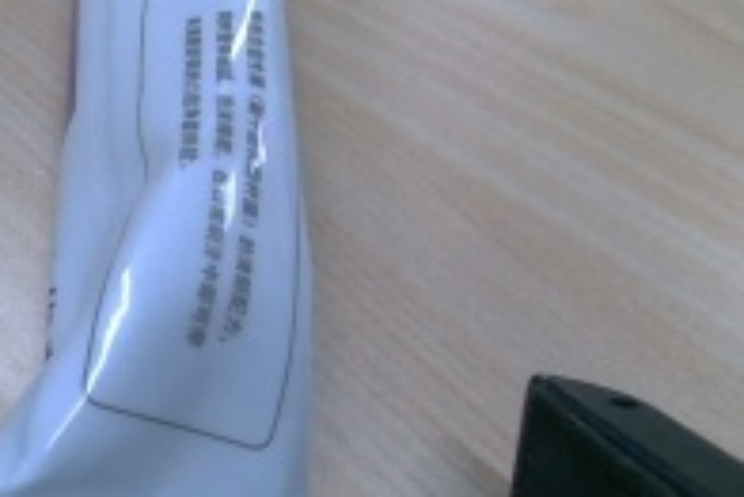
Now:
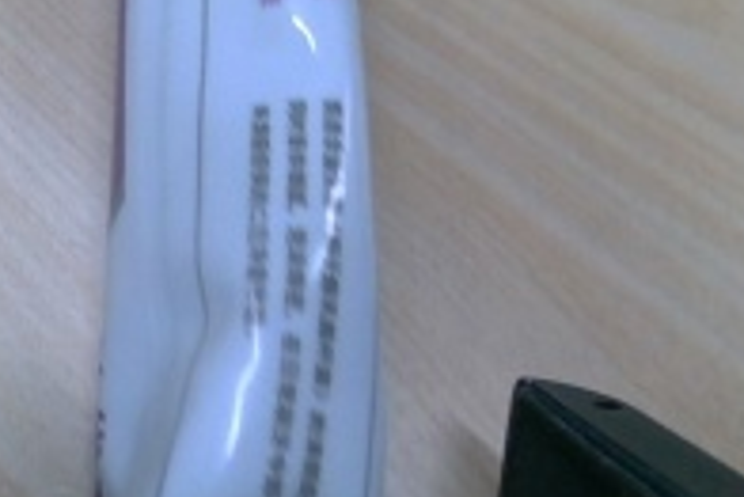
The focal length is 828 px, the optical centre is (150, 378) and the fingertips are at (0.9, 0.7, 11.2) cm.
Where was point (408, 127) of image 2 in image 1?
[328, 85]
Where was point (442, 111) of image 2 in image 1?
[357, 75]
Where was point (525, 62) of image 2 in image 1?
[427, 40]
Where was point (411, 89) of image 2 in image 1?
[329, 57]
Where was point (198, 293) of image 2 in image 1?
[140, 154]
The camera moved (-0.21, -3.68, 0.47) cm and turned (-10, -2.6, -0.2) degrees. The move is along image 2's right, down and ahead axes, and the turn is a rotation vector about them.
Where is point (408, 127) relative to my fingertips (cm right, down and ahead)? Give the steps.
Same point in image 1: (328, 85)
Lens distortion: small
With the camera's turn undone = (328, 85) rotated by (10, 2.6, 0.2) degrees = (386, -94)
Parallax in y = -94 - 127 = -221 px
Pixels from centre = -94 - 378 = -472 px
Depth = (focal length * move down - pixels from centre * move ahead) / parallax = (828 * (-3.68) - (-472) * 0.47) / (-221) = (-3047.04 - (-221.84)) / (-221) = -2825.2 / (-221) = 12.8 cm
Right of the camera = (x - centre x) * depth / focal length = (408 - 150) * 12.8 / 828 = 4.0 cm
Down from the camera = (y - centre y) * depth / focal length = (127 - 378) * 12.8 / 828 = -3.9 cm
From the fingertips = (right, down, depth) - fingertips = (4.0, -3.9, 12.8) - (0.9, 0.7, 11.2) = (3.1, -4.6, 1.6) cm
Between the fingers? no
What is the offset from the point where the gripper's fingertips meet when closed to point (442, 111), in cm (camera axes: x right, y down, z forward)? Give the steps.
Same point in image 1: (357, 75)
Lens distortion: small
With the camera's turn undone = (357, 75) rotated by (10, 2.6, 0.2) degrees = (419, -107)
Parallax in y = -107 - 111 = -218 px
Pixels from centre = -107 - 378 = -485 px
Depth = (focal length * move down - pixels from centre * move ahead) / parallax = (828 * (-3.68) - (-485) * 0.47) / (-218) = (-3047.04 - (-227.95)) / (-218) = -2819.09 / (-218) = 12.9 cm
Right of the camera = (x - centre x) * depth / focal length = (442 - 150) * 12.9 / 828 = 4.5 cm
Down from the camera = (y - centre y) * depth / focal length = (111 - 378) * 12.9 / 828 = -4.2 cm
From the fingertips = (right, down, depth) - fingertips = (4.5, -4.2, 12.9) - (0.9, 0.7, 11.2) = (3.6, -4.9, 1.7) cm
Between the fingers? no
